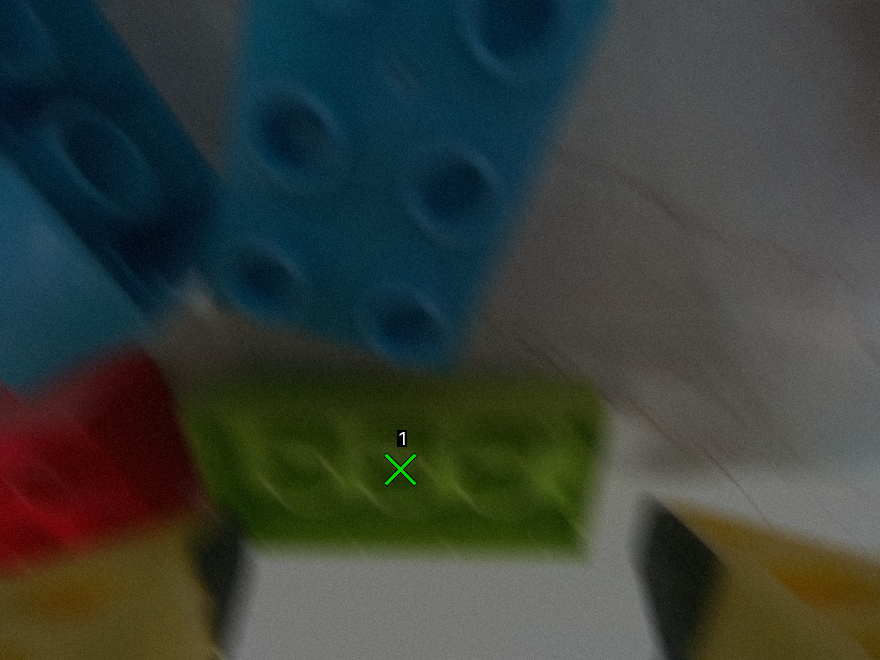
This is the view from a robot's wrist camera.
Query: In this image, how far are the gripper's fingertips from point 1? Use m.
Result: 0.013
